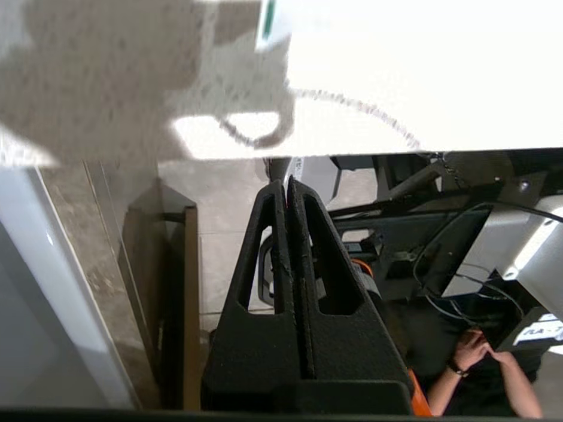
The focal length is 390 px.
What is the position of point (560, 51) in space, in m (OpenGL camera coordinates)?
(0.146, 0.084, -0.216)

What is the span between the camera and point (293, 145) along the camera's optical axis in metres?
0.220

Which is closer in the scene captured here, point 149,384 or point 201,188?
point 149,384

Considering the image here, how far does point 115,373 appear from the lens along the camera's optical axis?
0.693 metres

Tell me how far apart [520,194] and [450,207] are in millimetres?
101

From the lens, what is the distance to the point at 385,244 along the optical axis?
410mm

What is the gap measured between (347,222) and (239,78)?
0.721 feet

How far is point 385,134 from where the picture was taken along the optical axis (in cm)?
22.8

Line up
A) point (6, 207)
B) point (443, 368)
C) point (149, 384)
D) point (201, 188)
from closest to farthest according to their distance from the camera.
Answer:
point (6, 207) < point (149, 384) < point (201, 188) < point (443, 368)

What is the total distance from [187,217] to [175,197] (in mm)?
61

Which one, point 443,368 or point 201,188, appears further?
point 443,368

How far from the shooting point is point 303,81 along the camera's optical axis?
0.195 meters

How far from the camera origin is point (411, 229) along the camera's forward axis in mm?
404

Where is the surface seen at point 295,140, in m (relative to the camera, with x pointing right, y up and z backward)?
(0.007, 0.039, -0.218)

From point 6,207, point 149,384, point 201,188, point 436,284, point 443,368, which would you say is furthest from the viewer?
point 443,368

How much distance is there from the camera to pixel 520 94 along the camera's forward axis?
229mm

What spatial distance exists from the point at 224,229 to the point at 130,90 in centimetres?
92.2

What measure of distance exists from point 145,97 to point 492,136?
204 millimetres

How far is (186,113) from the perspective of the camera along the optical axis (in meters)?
0.194

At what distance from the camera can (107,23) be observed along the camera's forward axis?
0.160 m

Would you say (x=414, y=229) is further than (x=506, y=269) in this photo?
No

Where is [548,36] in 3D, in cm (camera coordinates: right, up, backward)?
(13.6, 8.9, -20.8)

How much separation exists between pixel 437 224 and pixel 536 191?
0.136 metres
